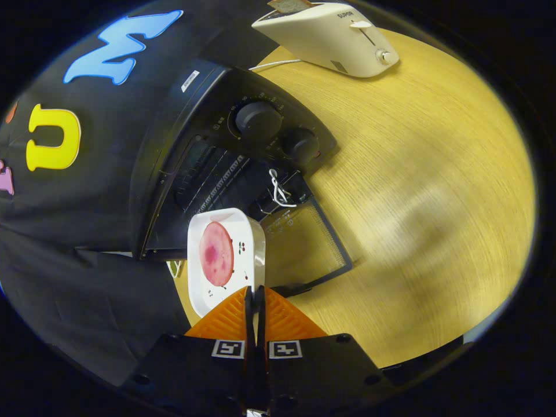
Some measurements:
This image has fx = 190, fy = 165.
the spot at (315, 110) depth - 271 millimetres
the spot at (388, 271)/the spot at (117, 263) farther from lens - the spot at (117, 263)
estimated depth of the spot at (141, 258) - 237 millimetres
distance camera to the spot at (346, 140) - 237 millimetres
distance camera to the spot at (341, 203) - 235 millimetres
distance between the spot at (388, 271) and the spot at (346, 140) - 204 millimetres
